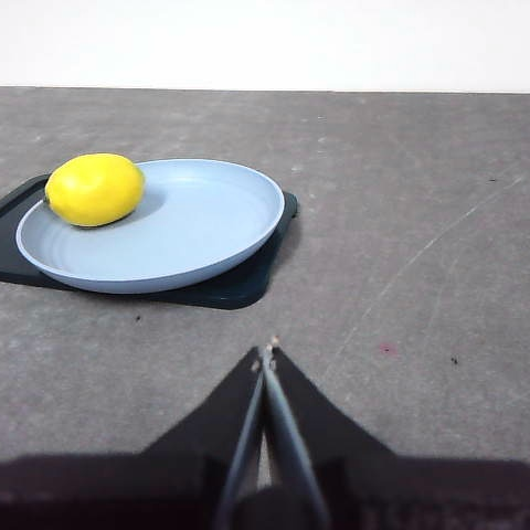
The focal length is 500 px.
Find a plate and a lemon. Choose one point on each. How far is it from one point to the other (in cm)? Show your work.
Plate: at (205, 214), depth ≈ 41.9 cm
Lemon: at (93, 190), depth ≈ 37.8 cm
Gap across the image ≈ 8.2 cm
Depth gap = 41.9 - 37.8 = 4.1 cm
Straight-line distance = sqrt(gap across the image^2 + depth gap^2) = sqrt(8.2^2 + 4.1^2) = 9.2 cm
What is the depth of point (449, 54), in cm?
68.6
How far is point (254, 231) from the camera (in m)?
0.381
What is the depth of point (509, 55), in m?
0.673
